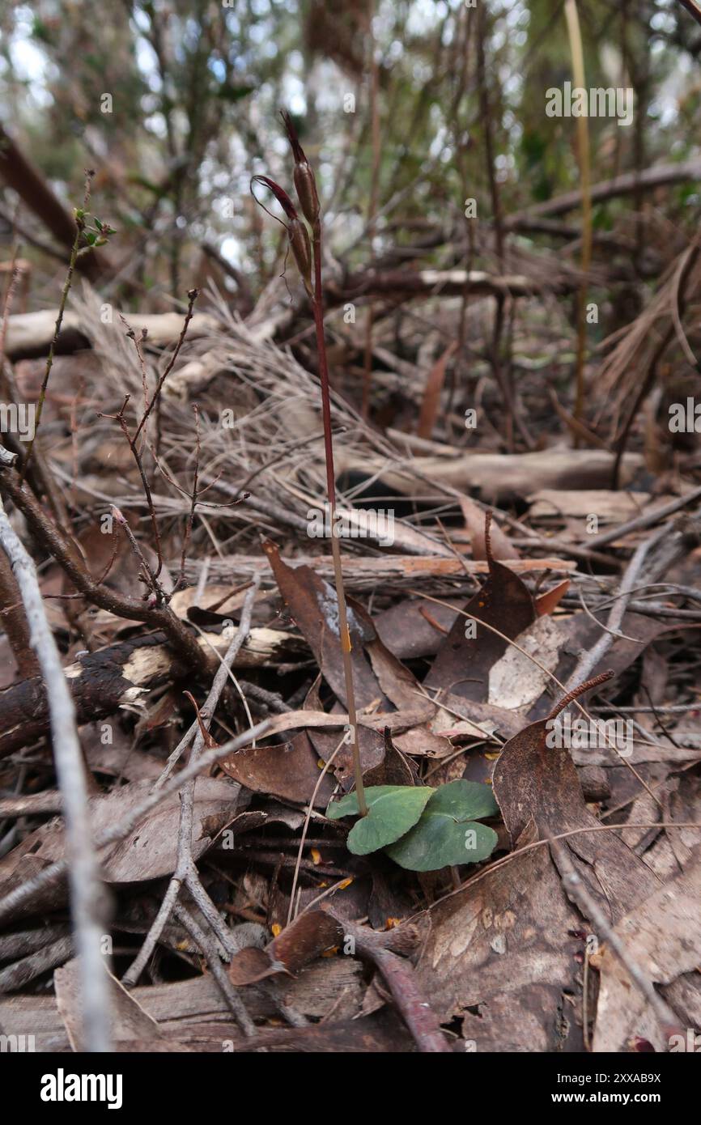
How long is the green foliage at column 423, row 824 in actual size? Round it.
5 cm

How far is the green foliage at column 423, row 824 to the curled dry leaf at column 288, row 948? Round it.
5 cm

